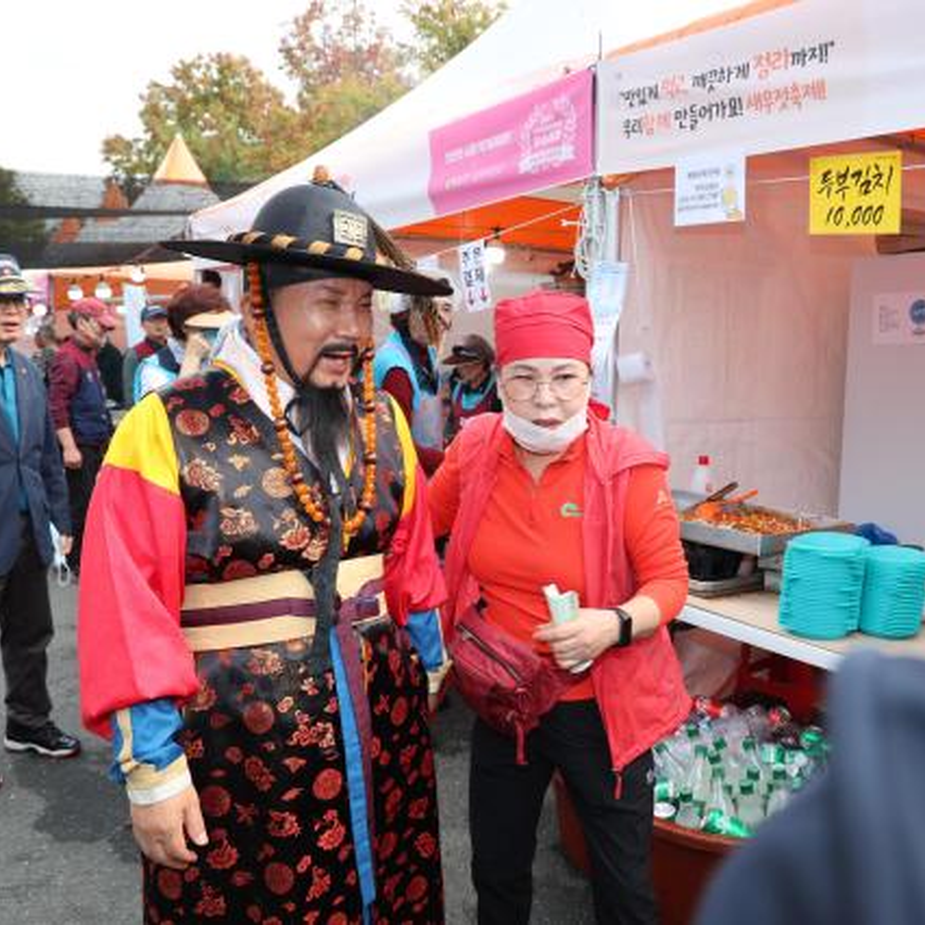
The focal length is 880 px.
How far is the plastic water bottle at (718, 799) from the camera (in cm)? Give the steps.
Endpoints: (721, 775), (721, 819)
Actual span ≈ 14.7 cm
Span in pixels = 819 - 775 = 44 px
Depth = focal length · actual span / span in pixels = 880 · 14.7 / 44 = 294.0 cm
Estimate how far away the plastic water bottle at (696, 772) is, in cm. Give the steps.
Endpoints: (699, 746), (697, 799)
Actual span ≈ 18.2 cm
Span in pixels = √((699 - 697)² + (799 - 746)²) = 53 px
Depth = focal length · actual span / span in pixels = 880 · 18.2 / 53 = 302.2 cm
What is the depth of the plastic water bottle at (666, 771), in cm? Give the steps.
Endpoints: (668, 741), (668, 801)
Actual span ≈ 20.7 cm
Span in pixels = 801 - 741 = 60 px
Depth = focal length · actual span / span in pixels = 880 · 20.7 / 60 = 303.6 cm
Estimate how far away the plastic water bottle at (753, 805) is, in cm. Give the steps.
Endpoints: (742, 784), (747, 836)
Actual span ≈ 17.4 cm
Span in pixels = √((747 - 742)² + (836 - 784)²) = 52 px
Depth = focal length · actual span / span in pixels = 880 · 17.4 / 52 = 294.5 cm
